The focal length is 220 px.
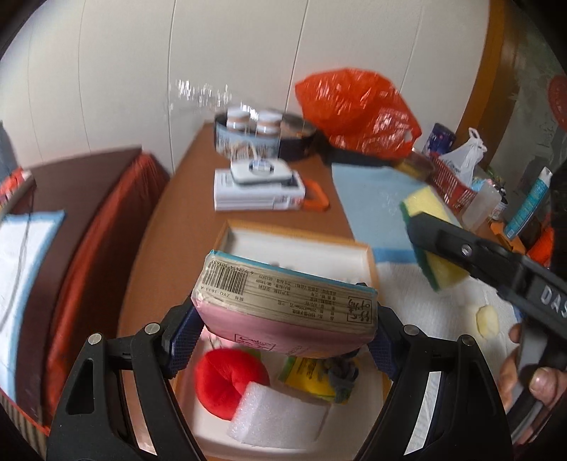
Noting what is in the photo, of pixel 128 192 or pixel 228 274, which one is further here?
pixel 128 192

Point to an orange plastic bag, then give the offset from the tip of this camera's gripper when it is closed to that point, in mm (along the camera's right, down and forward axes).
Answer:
(354, 110), offset (167, -308, 287)

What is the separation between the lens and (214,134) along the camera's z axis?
47.6 centimetres

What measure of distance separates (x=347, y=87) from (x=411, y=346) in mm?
531

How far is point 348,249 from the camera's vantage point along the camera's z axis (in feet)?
0.995

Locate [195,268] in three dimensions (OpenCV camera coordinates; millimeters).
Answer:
(-110, 46, 261)

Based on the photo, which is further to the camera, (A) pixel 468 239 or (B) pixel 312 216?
(B) pixel 312 216

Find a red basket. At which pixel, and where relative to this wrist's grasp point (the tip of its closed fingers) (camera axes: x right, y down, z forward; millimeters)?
(454, 181), offset (504, -182, 345)

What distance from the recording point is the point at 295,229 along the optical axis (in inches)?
13.40

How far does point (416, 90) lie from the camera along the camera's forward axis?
56.2cm

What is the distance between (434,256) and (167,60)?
0.764m

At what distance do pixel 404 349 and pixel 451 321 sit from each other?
12.46 inches

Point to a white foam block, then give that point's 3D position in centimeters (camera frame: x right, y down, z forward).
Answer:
(280, 418), at (0.0, 14.2, 12.0)

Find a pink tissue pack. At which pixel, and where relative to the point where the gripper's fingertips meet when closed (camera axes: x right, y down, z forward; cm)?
(284,301), offset (0.1, -0.9, -5.2)

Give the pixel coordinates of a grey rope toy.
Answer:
(342, 379)

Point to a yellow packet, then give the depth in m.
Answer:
(308, 376), 0.166 m

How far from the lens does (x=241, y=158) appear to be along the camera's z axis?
1.469 feet

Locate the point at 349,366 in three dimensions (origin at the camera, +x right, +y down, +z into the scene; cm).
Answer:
(5.8, 11.3, 15.2)

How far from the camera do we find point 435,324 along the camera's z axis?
25.0 cm

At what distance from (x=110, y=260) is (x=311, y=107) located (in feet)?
2.008

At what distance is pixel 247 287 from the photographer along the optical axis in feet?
0.262

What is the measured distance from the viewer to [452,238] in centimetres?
8.4
